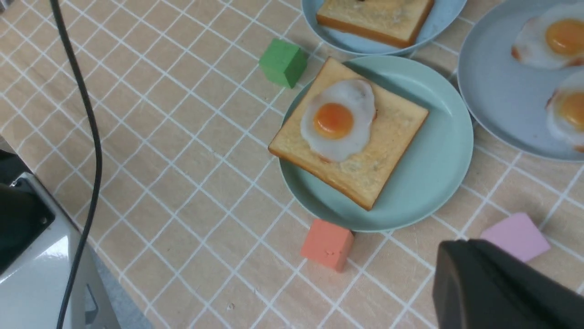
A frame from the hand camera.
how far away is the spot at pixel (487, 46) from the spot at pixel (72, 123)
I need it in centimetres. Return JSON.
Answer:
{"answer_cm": 49.6}
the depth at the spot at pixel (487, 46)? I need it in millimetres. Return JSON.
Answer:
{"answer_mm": 424}
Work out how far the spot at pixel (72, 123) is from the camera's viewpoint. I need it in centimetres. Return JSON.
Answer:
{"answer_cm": 53.0}
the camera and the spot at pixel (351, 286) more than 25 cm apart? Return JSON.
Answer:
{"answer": true}
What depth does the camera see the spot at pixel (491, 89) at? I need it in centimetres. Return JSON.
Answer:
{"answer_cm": 41.0}
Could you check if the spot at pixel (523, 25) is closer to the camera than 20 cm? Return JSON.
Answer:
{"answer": false}
